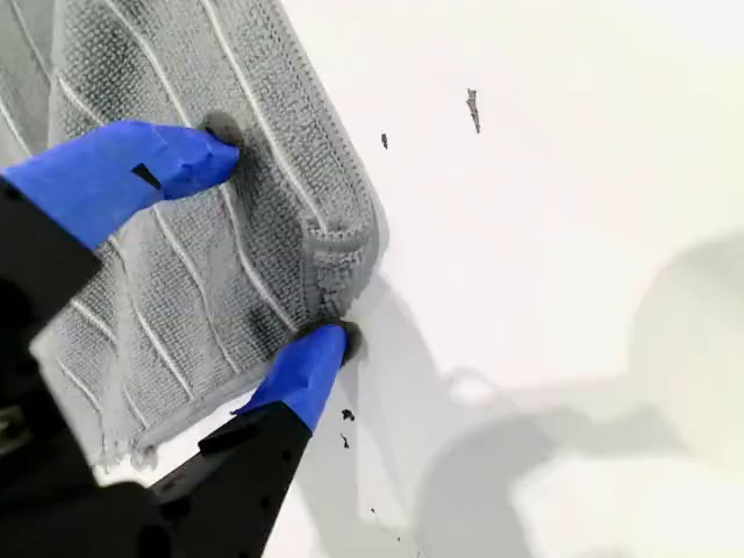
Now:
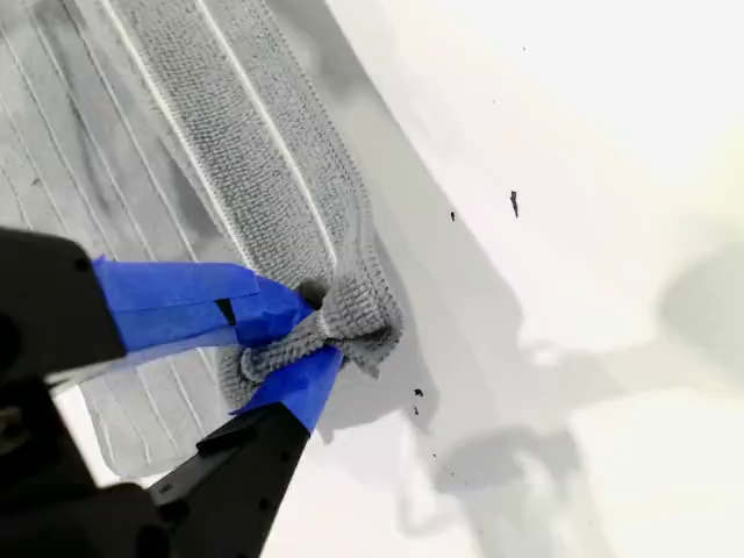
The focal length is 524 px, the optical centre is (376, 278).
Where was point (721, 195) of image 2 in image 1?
out of view
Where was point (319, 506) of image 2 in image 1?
out of view
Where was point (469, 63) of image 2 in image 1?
out of view
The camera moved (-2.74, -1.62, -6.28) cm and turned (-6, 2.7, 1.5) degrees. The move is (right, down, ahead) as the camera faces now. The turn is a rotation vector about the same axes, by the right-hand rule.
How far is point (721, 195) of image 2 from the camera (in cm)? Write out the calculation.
Same point in image 1: out of view, so can't triangulate
Depth ~ 14.4 cm
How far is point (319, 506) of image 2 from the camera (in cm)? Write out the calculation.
Same point in image 1: out of view, so can't triangulate
Depth ~ 24.4 cm
